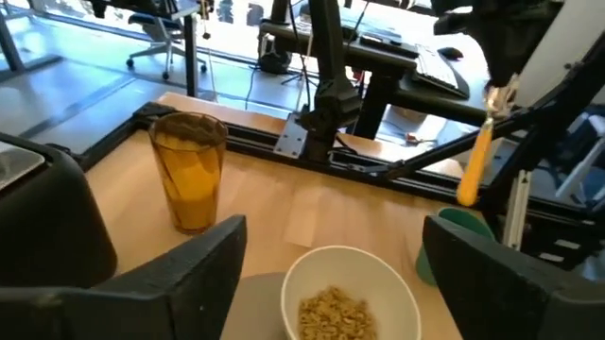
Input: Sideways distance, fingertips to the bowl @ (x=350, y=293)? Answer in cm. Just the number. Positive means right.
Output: +4.8
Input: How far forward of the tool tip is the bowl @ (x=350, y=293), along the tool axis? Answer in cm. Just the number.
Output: 22.8
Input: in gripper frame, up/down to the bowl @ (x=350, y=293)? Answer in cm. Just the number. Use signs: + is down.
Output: +23.1
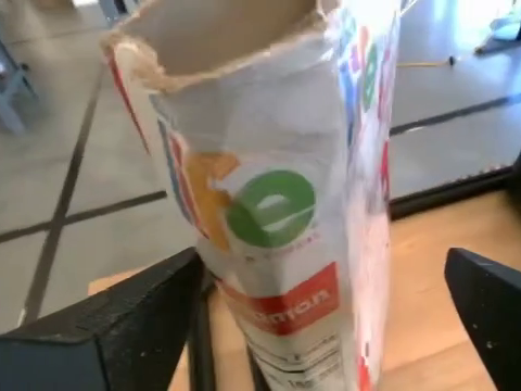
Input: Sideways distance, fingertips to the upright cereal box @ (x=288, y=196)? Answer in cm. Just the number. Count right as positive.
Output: -1.1
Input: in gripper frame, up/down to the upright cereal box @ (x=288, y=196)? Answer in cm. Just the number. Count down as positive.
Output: -2.9
